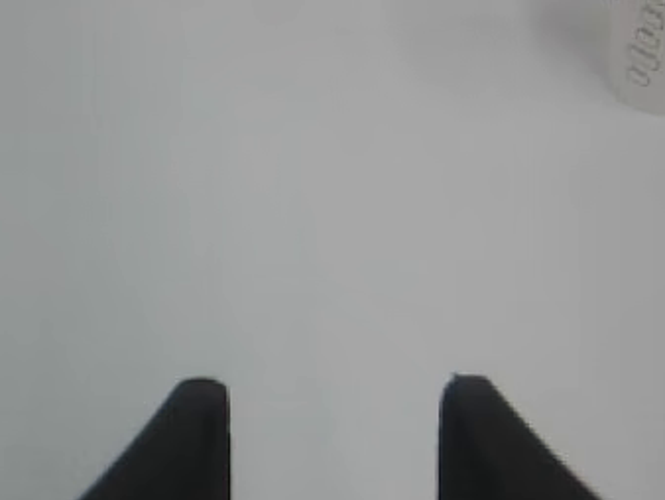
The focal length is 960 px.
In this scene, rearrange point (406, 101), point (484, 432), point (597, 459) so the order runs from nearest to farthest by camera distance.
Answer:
point (484, 432), point (597, 459), point (406, 101)

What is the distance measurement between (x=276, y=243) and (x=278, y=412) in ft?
0.280

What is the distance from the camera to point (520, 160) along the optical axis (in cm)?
47.6

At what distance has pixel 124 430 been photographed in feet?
1.281

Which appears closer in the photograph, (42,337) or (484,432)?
(484,432)

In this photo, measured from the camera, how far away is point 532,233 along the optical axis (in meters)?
0.448

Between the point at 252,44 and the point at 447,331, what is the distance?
0.677 ft

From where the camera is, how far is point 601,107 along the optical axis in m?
0.496

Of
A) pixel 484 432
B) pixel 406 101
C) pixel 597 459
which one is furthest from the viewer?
pixel 406 101

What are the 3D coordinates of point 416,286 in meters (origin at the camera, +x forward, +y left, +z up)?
(0.430, -0.037, -0.016)

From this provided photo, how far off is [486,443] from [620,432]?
0.309 meters

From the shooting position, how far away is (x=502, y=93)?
504 millimetres

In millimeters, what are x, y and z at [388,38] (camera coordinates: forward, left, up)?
(530, -31, 117)

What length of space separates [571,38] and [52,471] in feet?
1.135

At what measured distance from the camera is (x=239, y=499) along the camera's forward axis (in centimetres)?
37.2

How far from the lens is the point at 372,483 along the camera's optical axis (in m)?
0.377

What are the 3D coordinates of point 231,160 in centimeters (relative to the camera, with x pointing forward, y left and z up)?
(47.6, 5.0, 4.4)

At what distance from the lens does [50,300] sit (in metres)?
0.428

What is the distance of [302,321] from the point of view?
42.0cm

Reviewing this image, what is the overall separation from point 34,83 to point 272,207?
0.511 feet

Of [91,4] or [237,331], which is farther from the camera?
[91,4]

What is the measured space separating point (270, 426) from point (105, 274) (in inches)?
4.22

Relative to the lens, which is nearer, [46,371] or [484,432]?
[484,432]
